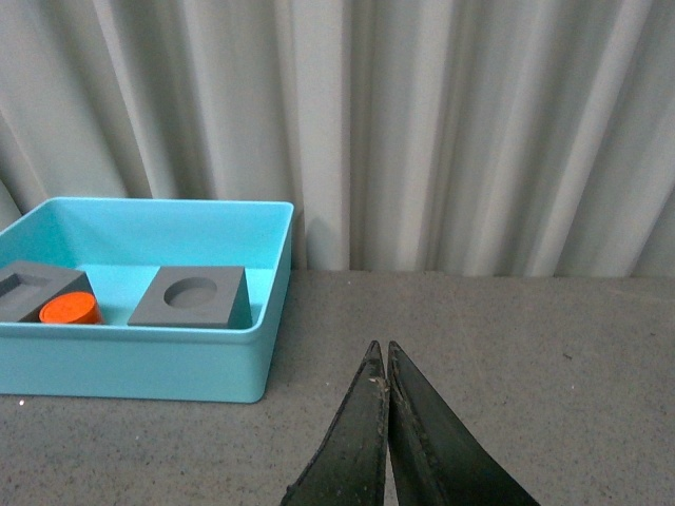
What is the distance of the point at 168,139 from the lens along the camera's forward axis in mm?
520

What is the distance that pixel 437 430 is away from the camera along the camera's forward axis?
0.070m

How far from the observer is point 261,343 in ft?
1.150

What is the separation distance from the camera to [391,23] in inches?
17.68

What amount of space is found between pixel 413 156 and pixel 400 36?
13.4 centimetres

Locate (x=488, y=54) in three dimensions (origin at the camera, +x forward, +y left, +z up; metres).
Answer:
(0.473, -0.171, 0.231)

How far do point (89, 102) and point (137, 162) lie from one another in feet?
0.281

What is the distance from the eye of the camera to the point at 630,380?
0.425 meters

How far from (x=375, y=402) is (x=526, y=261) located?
60.5 centimetres

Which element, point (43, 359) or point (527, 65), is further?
point (527, 65)

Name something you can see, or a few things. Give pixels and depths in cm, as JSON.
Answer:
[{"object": "blue box", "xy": [137, 365], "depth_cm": 36.1}]

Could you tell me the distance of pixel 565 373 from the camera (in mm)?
432

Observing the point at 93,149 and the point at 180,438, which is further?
the point at 93,149

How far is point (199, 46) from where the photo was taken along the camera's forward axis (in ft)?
1.475

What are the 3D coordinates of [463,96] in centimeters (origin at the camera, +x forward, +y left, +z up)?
(50.2, -15.0, 19.4)

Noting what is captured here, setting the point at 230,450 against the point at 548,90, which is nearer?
the point at 230,450

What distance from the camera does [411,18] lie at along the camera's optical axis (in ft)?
1.445

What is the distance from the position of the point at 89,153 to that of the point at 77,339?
0.890ft
